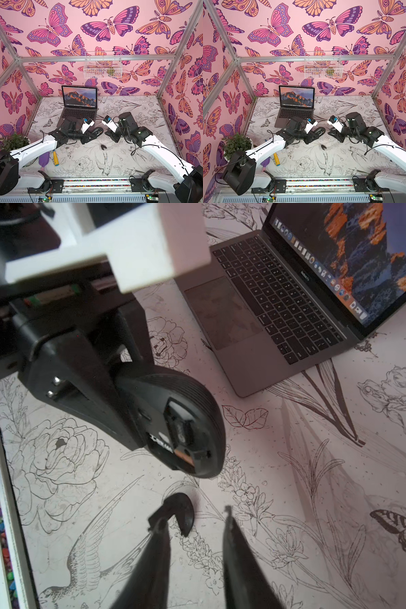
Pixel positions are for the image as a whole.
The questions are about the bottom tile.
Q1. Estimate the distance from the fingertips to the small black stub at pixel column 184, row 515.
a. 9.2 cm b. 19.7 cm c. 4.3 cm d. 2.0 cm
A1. b

